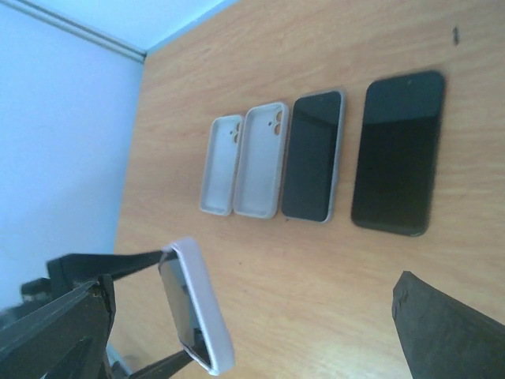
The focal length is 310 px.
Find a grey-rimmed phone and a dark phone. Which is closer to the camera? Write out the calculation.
Grey-rimmed phone: at (312, 155), depth ≈ 35.2 cm
Dark phone: at (397, 152), depth ≈ 28.2 cm
Depths: 28.2 < 35.2
Answer: dark phone
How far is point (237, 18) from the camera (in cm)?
51.7
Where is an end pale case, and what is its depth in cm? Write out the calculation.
Location: (220, 164)
Endpoints: (214, 214), (226, 116)
Size in the image = √((226 − 214)² + (214 − 116)²) = 99 px
Real size ≈ 15.5 cm
Distance from the camera = focal length × real size / size in the image = 310 × 15.5 / 99 = 48.5 cm
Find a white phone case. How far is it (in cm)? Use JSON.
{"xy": [207, 312], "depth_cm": 17.6}
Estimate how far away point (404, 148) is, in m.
0.28
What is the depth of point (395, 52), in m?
0.30
